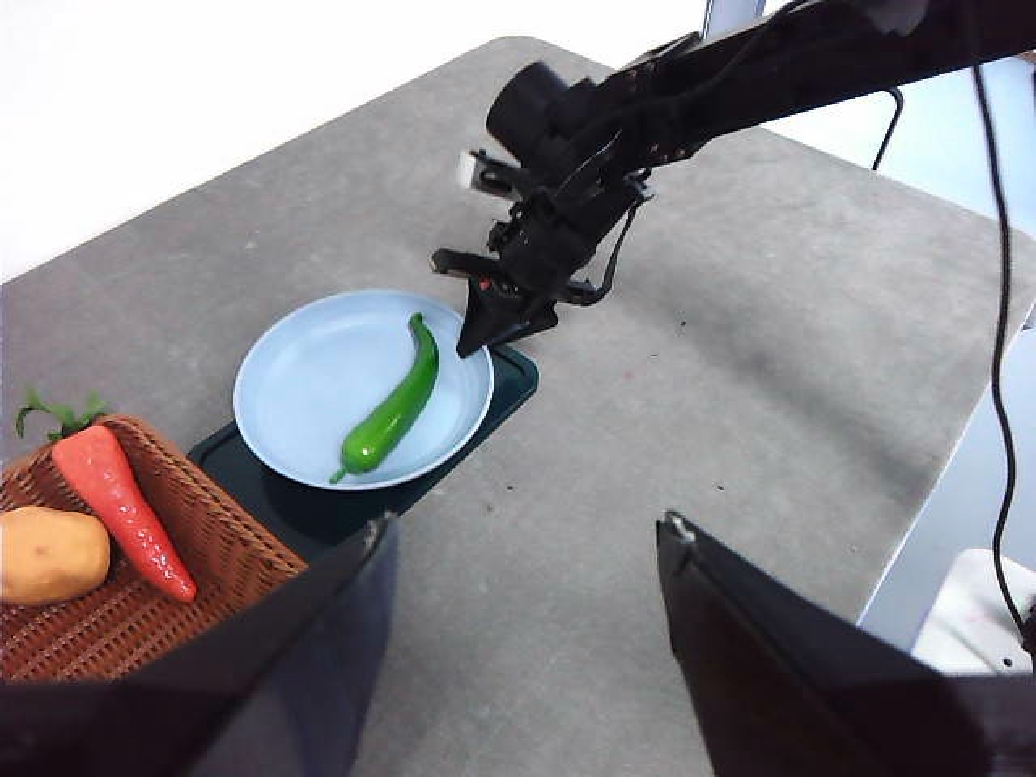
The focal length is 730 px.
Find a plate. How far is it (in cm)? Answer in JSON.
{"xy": [326, 365], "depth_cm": 63.9}
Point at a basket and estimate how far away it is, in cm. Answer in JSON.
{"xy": [102, 635], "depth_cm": 47.3}
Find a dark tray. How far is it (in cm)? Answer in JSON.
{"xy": [311, 518], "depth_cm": 54.4}
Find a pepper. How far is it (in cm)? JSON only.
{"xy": [379, 433], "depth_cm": 56.6}
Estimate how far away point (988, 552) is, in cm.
55.5
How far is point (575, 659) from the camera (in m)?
0.483
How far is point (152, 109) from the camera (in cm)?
73.0
